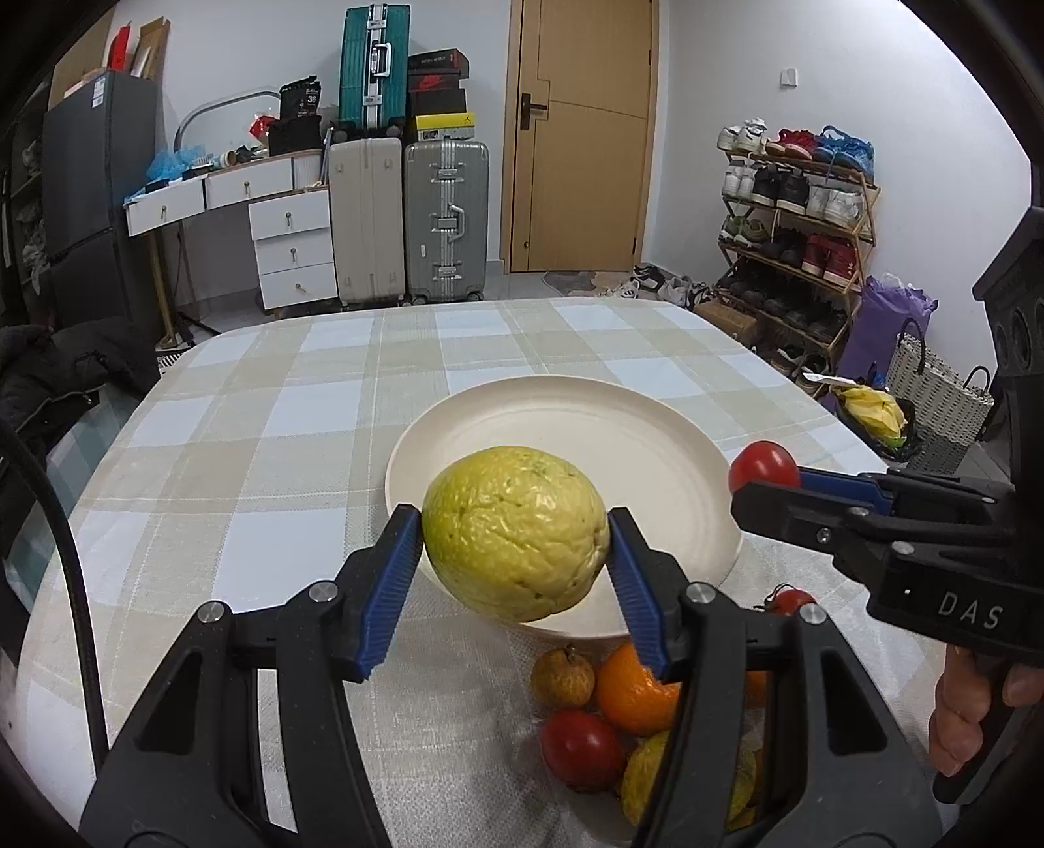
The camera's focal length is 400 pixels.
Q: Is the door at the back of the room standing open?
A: No, the door is closed.
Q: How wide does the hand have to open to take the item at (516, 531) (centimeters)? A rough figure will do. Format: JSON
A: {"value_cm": 5}
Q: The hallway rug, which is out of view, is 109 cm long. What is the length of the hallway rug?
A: The hallway rug is 109 cm long.
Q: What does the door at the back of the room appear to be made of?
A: The door appears to be made of wood.
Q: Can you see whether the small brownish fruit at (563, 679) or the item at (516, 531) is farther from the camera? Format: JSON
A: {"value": "small brownish fruit"}
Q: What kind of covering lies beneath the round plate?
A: A checked tablecloth
